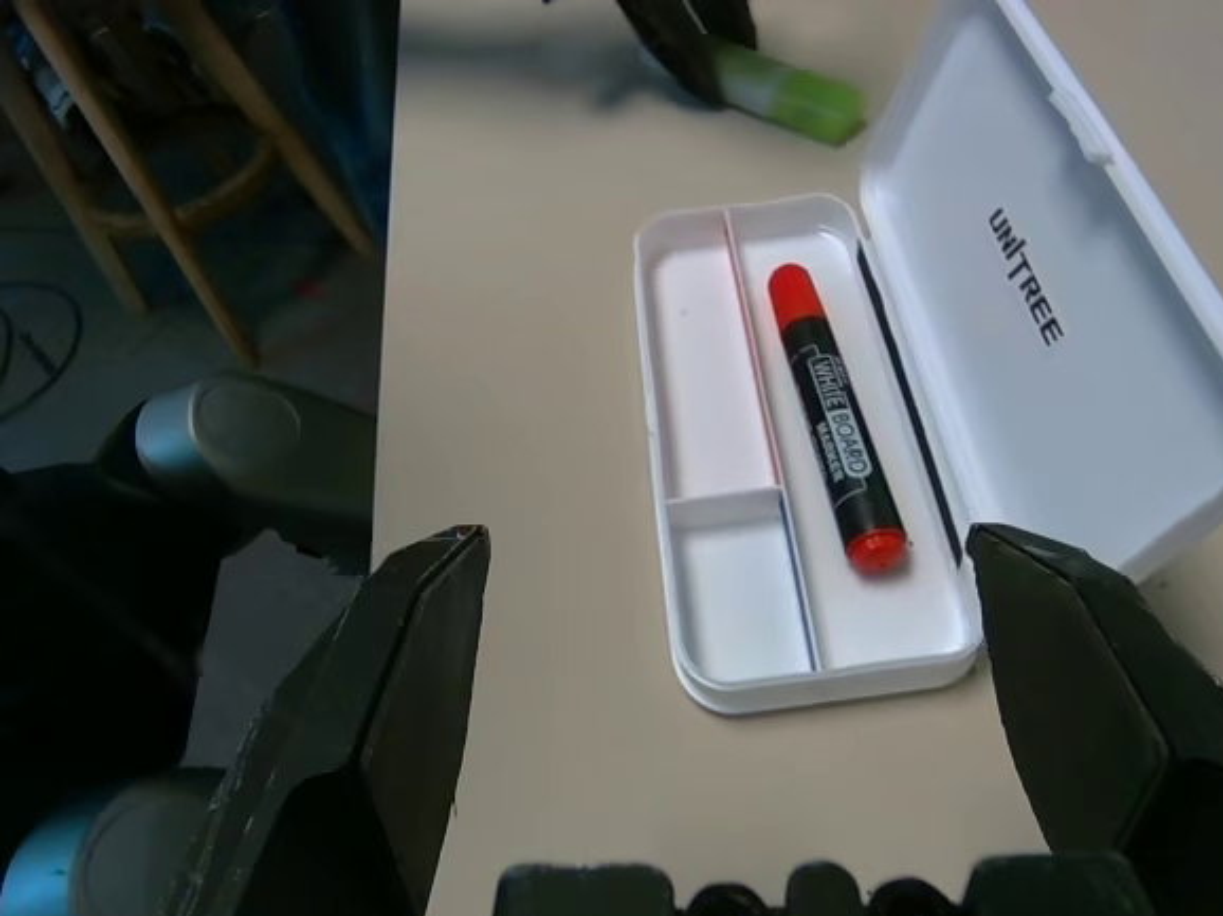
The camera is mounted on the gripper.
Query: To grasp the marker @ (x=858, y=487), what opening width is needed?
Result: Roughly 0.6 inches
